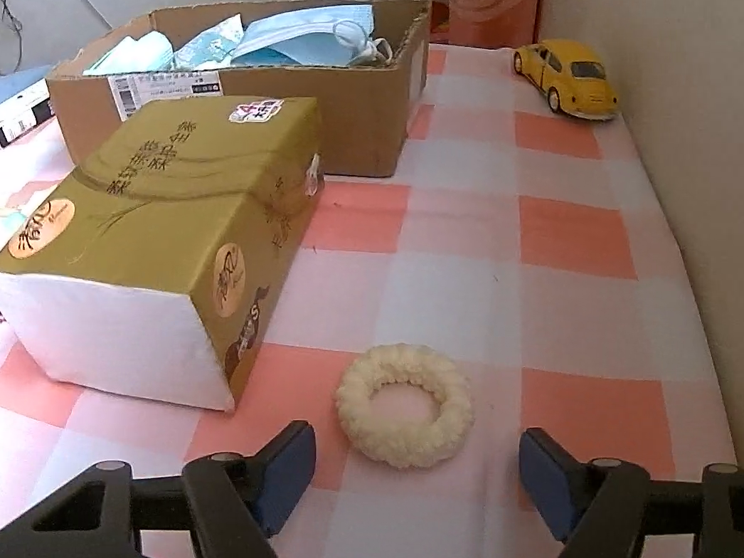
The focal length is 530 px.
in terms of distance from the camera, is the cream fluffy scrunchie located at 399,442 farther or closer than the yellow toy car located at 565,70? closer
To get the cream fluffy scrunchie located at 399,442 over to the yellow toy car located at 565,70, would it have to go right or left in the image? right
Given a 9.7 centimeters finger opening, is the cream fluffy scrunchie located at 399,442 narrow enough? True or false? true
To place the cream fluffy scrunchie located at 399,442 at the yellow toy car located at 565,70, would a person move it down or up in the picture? up
